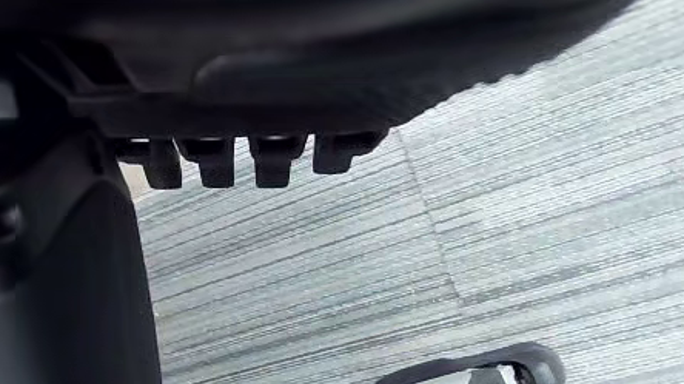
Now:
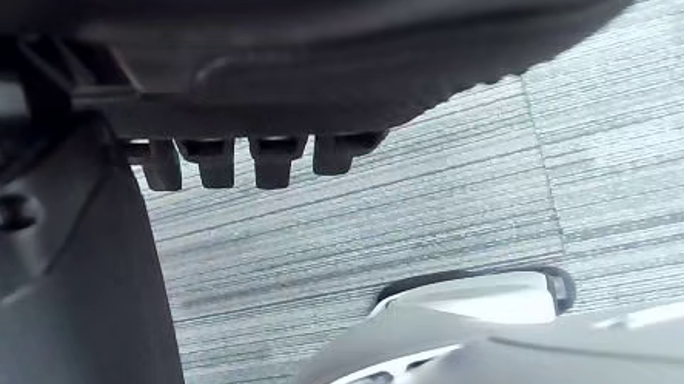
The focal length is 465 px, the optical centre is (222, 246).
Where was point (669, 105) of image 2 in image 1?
[547, 162]
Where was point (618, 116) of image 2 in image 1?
[499, 176]
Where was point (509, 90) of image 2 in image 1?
[393, 157]
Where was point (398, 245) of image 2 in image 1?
[309, 317]
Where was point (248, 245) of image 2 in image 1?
[168, 326]
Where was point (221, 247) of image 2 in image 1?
hidden
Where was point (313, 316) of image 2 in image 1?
out of view
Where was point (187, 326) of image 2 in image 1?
out of view
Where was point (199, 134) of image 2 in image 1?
on the gripper
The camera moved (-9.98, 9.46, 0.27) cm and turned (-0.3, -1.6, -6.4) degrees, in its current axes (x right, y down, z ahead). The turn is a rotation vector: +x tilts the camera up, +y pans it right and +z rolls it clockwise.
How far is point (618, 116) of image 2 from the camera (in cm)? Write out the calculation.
Match in image 1: (499, 176)
Lens distortion: small
Without the rotation = (499, 176) rotated by (0.3, 1.6, 6.4) degrees = (523, 205)
Shift in x = 523 - 618 = -95 px
Pixels from centre = 523 - 222 = 301 px
Depth = (focal length * move right - pixels from centre * move ahead) / shift = (465 * (-9.98) - 301 * 0.27) / (-95) = (-4640.7 - 81.27) / (-95) = -4721.97 / (-95) = 49.7 cm
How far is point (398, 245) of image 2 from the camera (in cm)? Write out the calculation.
Match in image 1: (309, 317)
Lens distortion: small
Without the rotation = (309, 317) rotated by (0.3, 1.6, 6.4) degrees = (314, 325)
Shift in x = 314 - 398 = -84 px
Pixels from centre = 314 - 222 = 92 px
Depth = (focal length * move right - pixels from centre * move ahead) / shift = (465 * (-9.98) - 92 * 0.27) / (-84) = (-4640.7 - 24.84) / (-84) = -4665.54 / (-84) = 55.5 cm
